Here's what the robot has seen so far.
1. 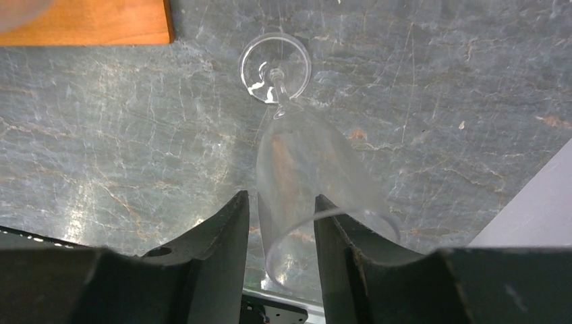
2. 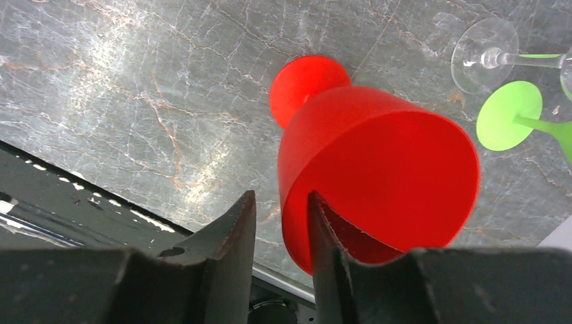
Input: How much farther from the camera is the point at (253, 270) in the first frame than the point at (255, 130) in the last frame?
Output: 14 cm
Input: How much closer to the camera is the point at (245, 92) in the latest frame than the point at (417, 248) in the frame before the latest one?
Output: 17 cm
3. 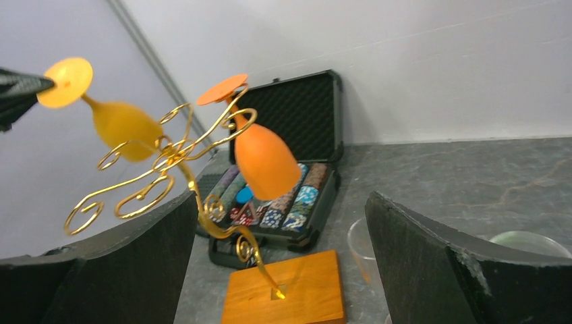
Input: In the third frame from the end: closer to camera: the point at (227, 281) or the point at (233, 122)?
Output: the point at (227, 281)
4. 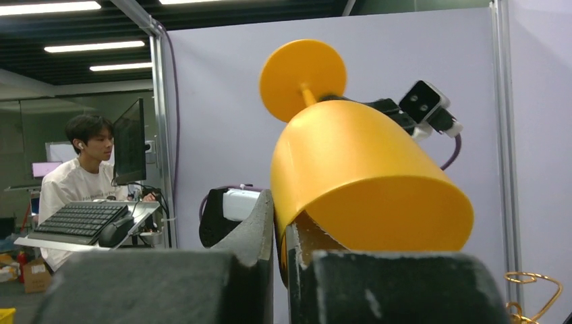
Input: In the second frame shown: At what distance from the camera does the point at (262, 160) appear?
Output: ~28 cm
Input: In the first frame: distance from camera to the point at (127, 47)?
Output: ~26 cm
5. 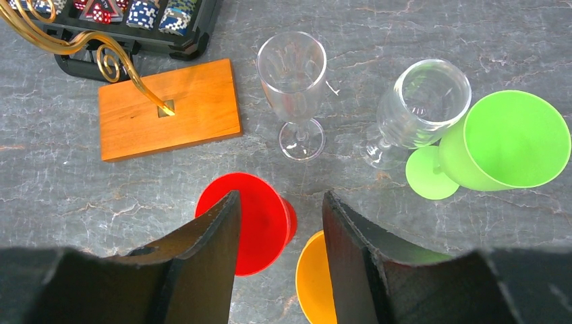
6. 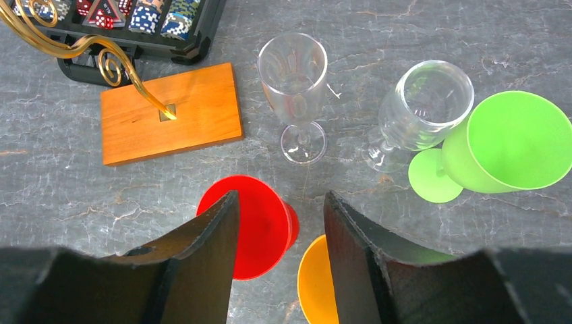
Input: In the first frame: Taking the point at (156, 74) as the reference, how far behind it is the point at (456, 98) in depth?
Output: ~5 cm
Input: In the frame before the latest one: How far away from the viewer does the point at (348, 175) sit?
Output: ~41 cm
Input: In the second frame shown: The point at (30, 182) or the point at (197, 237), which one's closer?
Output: the point at (197, 237)
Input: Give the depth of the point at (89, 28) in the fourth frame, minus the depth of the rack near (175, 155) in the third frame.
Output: 272 cm
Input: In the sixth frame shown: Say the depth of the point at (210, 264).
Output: ~9 cm
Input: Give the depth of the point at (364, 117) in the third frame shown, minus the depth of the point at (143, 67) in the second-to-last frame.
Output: 26 cm
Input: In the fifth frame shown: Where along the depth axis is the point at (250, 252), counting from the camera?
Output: ~25 cm
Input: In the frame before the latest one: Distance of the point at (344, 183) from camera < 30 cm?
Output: no
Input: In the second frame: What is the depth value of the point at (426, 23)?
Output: ~26 cm
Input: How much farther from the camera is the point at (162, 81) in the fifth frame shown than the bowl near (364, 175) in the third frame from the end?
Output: 35 cm
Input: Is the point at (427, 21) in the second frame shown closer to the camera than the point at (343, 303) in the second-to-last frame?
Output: no
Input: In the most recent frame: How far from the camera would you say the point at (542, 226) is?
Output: ~37 cm
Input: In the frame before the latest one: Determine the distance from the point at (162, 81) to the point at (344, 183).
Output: ~31 cm
